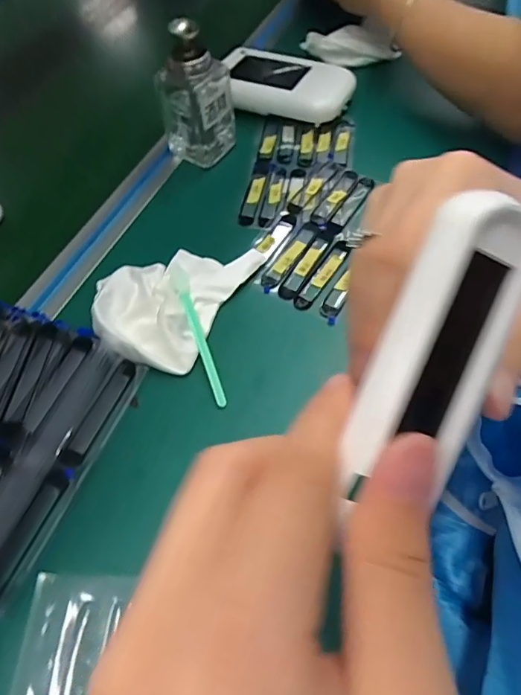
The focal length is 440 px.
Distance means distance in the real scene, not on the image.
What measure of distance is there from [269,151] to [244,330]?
8.31 inches

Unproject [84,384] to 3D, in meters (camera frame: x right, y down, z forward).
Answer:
(-0.118, 0.025, 0.297)

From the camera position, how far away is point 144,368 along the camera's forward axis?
0.322 m

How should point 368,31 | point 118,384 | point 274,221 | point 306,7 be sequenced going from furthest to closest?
point 306,7
point 368,31
point 274,221
point 118,384

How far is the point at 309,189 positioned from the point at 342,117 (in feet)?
0.376

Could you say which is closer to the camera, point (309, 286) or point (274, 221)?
point (309, 286)

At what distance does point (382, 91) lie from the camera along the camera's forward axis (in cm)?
47.3

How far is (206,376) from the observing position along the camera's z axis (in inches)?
12.87

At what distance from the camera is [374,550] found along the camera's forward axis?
88mm

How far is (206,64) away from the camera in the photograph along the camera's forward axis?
37.6 cm

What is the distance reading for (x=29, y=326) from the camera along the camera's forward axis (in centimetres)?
29.8

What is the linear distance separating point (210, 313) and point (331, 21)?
1.416ft

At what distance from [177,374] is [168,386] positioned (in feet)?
0.036

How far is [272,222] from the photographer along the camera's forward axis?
1.328ft

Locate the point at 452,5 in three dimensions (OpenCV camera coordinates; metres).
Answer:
(0.172, -0.307, 0.397)

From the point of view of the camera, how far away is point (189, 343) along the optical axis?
329mm

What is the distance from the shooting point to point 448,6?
15.71 inches

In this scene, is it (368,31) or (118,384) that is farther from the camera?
(368,31)

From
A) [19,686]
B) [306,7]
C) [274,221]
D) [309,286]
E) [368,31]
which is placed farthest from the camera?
[306,7]

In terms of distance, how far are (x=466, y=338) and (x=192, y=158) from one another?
1.334 ft

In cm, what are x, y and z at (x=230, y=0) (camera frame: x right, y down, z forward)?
(-5.7, -65.5, 83.6)

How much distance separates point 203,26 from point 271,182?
29.14 inches

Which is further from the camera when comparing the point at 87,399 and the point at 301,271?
the point at 301,271
